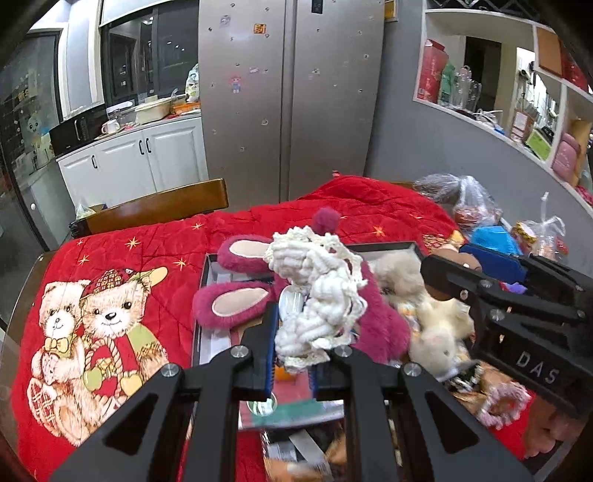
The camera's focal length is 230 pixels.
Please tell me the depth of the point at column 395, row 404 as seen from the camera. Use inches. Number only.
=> 2.4
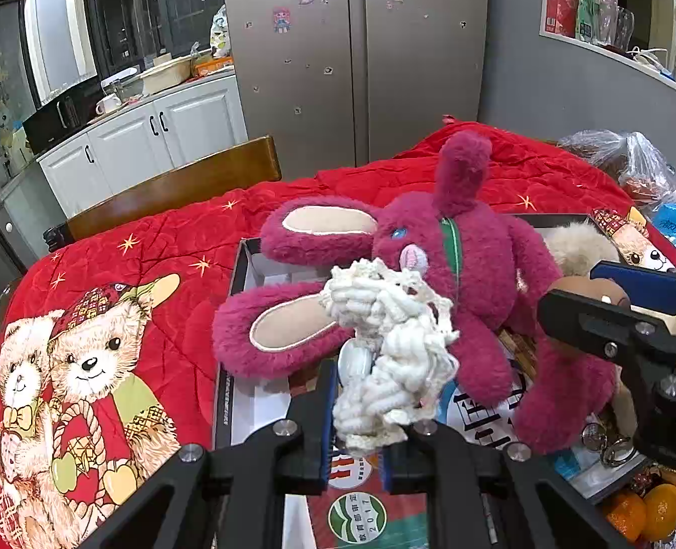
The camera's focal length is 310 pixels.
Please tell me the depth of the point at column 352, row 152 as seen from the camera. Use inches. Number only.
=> 43.5
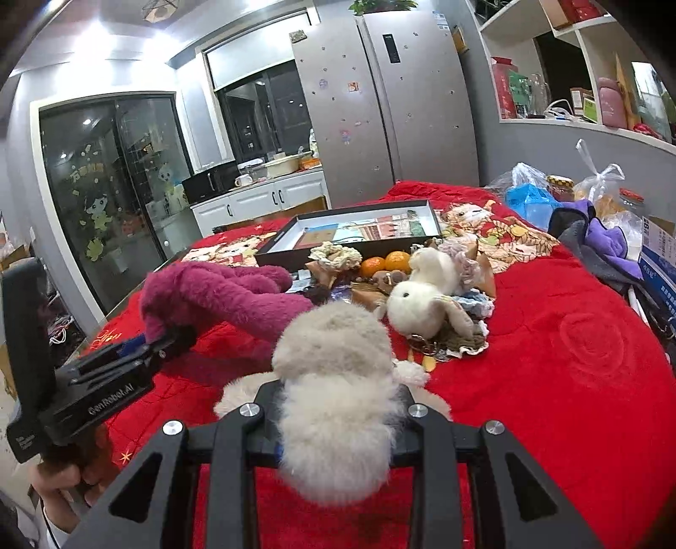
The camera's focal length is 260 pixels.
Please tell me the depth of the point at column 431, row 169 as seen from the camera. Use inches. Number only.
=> 48.7
